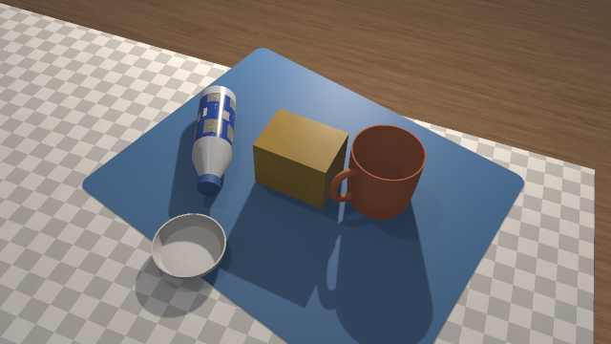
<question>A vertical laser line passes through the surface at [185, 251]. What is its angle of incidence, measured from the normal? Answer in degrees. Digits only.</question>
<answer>0</answer>
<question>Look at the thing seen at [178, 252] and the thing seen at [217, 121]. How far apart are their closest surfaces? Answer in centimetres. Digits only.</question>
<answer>3.4</answer>
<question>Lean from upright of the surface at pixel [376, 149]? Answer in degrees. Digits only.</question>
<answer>2</answer>
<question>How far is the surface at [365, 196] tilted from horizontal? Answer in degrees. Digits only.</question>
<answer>88</answer>
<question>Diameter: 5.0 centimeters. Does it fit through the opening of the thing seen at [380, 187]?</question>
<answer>Yes.</answer>
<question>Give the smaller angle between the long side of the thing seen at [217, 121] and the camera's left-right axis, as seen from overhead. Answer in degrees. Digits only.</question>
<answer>88</answer>
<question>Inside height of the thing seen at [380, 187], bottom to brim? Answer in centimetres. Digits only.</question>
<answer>8.3</answer>
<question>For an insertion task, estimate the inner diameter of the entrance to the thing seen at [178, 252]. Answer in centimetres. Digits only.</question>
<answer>8.4</answer>
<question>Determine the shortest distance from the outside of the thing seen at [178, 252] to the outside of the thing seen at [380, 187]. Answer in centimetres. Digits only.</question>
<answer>13.8</answer>
